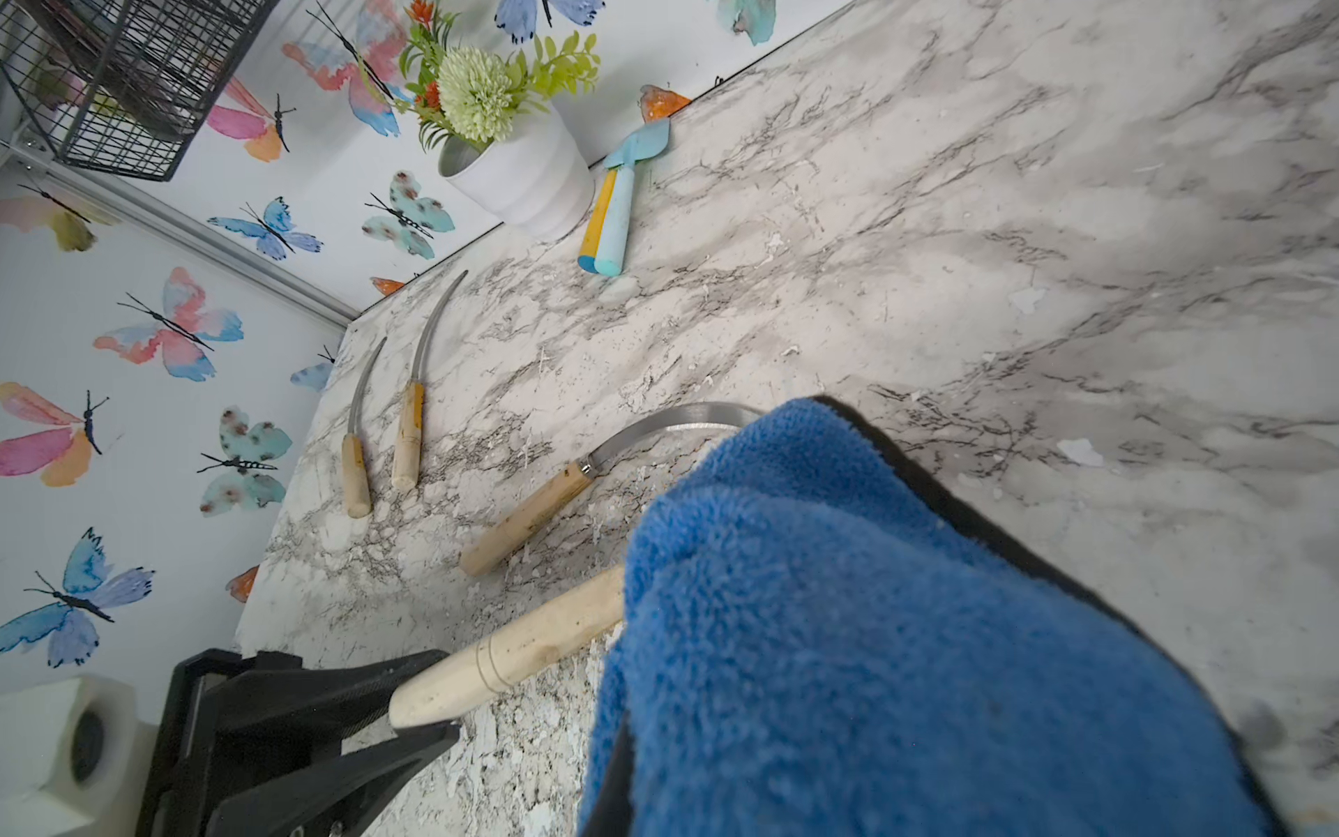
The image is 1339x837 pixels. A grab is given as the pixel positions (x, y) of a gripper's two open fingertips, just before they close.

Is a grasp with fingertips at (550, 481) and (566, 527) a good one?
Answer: Yes

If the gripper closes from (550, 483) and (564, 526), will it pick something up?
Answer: Yes

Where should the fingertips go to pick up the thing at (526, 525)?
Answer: [[521, 497], [580, 531]]

